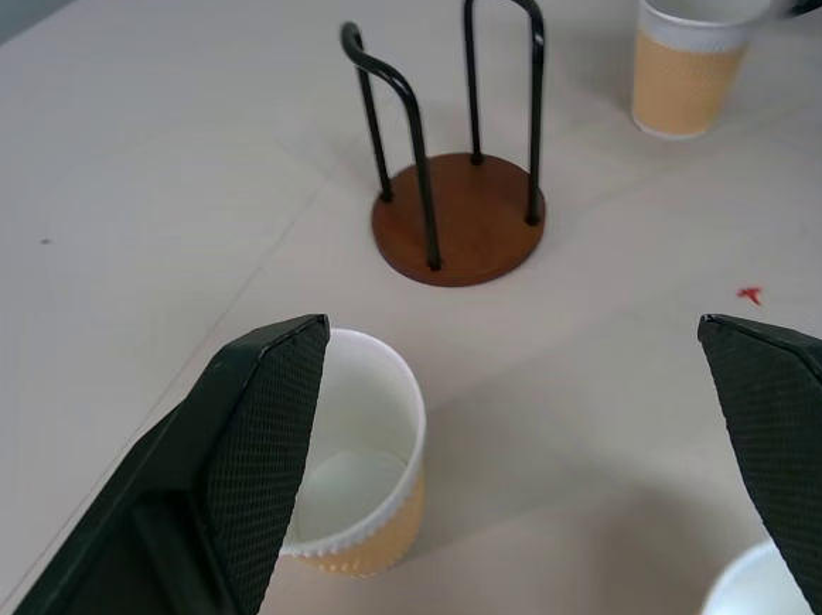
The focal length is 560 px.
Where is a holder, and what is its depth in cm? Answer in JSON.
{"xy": [488, 211], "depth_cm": 33.4}
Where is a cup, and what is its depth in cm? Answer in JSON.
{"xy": [684, 64], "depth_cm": 32.0}
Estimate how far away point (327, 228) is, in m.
0.348
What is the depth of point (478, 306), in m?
0.303
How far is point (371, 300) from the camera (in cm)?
31.2
